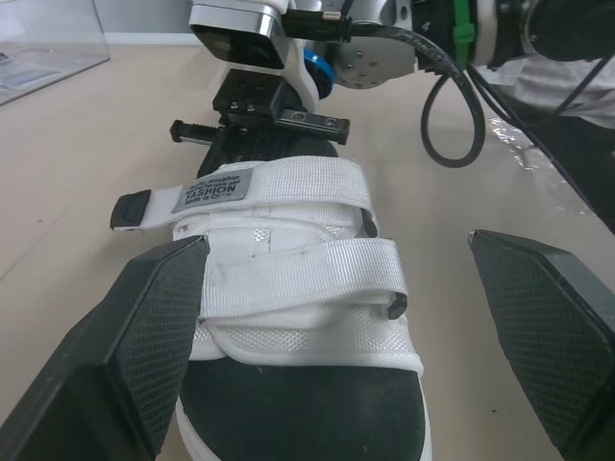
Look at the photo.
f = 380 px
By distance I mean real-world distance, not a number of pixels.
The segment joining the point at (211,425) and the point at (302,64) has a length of 18.0 cm.
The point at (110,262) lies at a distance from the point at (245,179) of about 11.6 cm.
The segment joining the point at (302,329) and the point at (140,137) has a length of 30.7 cm.
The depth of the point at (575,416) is 6.1 cm.
